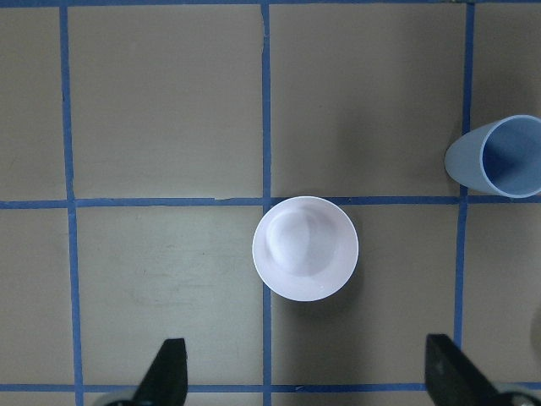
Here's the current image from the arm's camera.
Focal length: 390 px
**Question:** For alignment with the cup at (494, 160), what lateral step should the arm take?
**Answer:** right: 0.245 meters

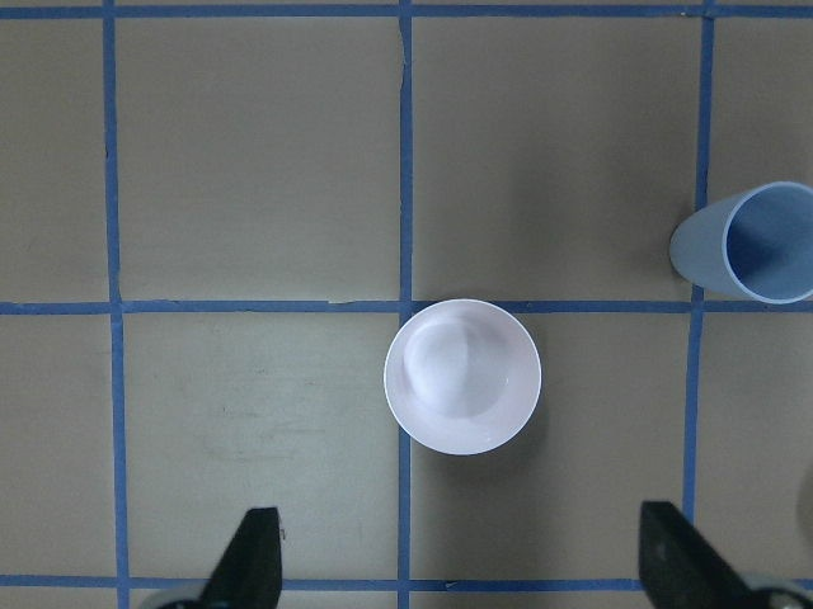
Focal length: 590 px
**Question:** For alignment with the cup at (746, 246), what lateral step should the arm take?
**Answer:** right: 0.250 meters

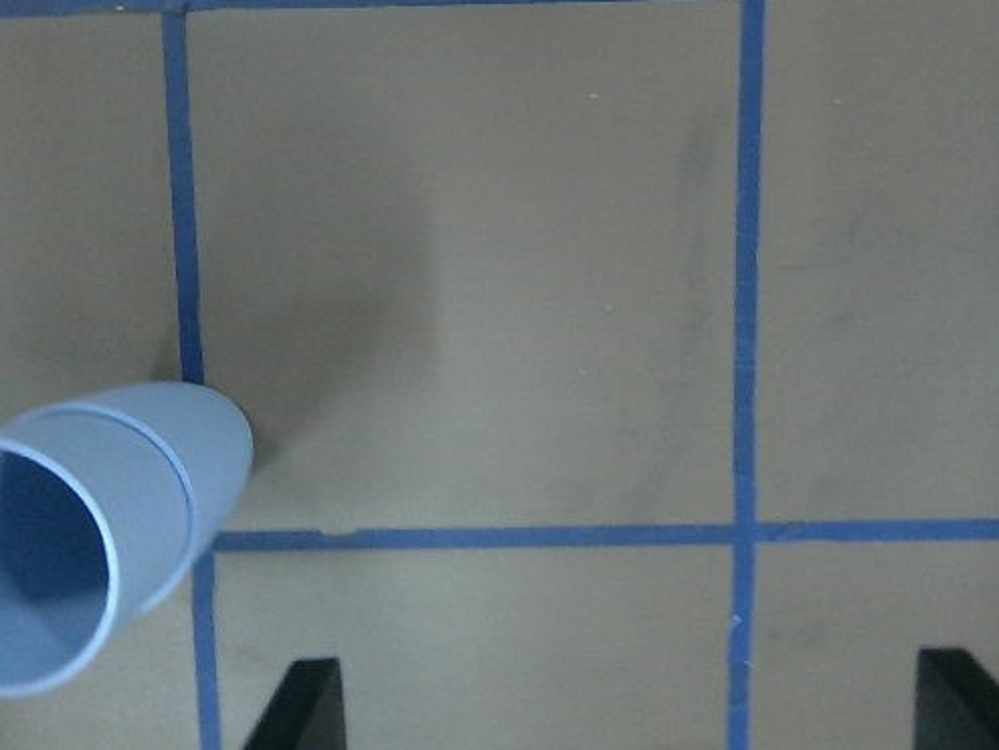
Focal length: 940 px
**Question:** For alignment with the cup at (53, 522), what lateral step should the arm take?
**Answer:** left: 0.200 meters

